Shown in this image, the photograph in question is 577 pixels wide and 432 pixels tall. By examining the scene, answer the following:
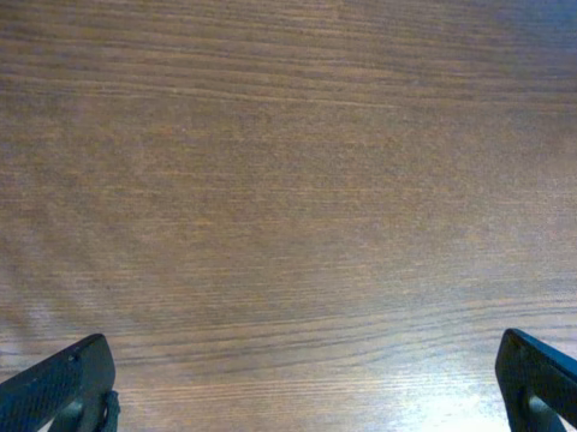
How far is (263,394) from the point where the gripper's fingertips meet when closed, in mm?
180

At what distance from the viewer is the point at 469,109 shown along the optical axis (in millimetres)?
254

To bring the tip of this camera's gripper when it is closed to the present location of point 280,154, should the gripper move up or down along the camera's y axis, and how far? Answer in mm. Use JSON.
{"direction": "up", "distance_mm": 73}

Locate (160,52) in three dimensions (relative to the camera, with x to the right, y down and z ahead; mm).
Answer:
(-76, -98, 236)

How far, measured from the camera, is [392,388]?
261mm

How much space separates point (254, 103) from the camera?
0.795ft

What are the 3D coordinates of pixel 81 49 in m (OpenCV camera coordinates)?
(-0.120, -0.097, 0.232)

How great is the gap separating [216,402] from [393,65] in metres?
0.245

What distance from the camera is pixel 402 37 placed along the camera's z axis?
24.7 cm

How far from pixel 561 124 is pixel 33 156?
0.342 meters

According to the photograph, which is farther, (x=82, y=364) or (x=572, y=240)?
(x=572, y=240)

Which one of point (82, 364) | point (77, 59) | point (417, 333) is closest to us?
point (82, 364)

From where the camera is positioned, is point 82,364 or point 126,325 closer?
point 82,364

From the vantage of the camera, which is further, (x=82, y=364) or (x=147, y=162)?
(x=147, y=162)

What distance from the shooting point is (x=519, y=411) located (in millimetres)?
83

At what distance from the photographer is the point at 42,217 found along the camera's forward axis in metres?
0.236

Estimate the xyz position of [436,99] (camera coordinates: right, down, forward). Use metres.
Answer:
(0.098, -0.077, 0.252)

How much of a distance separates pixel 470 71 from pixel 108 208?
9.72 inches

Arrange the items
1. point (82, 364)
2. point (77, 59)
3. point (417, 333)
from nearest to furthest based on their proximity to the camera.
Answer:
point (82, 364), point (77, 59), point (417, 333)

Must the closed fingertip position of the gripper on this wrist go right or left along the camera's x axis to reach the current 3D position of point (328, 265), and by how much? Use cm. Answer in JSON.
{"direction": "right", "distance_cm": 2.3}

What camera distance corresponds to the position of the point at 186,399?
25.0 cm

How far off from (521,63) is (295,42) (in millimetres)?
154

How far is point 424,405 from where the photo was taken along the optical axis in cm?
26.4

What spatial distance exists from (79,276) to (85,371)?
0.173 m

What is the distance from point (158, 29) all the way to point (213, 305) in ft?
0.560

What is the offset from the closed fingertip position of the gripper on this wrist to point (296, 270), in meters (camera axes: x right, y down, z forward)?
(0.002, 0.001, 0.156)

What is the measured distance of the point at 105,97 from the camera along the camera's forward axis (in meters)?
0.235
